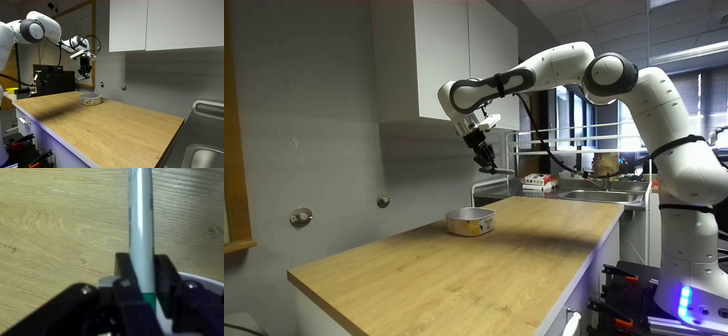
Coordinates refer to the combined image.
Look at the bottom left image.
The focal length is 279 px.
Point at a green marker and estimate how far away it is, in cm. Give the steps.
Pixel: (141, 219)
Edges: (128, 222), (153, 221)
Apparent span = sqrt((153 - 128)^2 + (222 - 221)^2) = 25 px
Physical span ≈ 1.4 cm
Depth = focal length * physical span / apparent span = 279 * 1.4 / 25 = 15.6 cm
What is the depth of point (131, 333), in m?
0.09
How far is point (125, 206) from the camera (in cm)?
39.7
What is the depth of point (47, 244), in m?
0.43
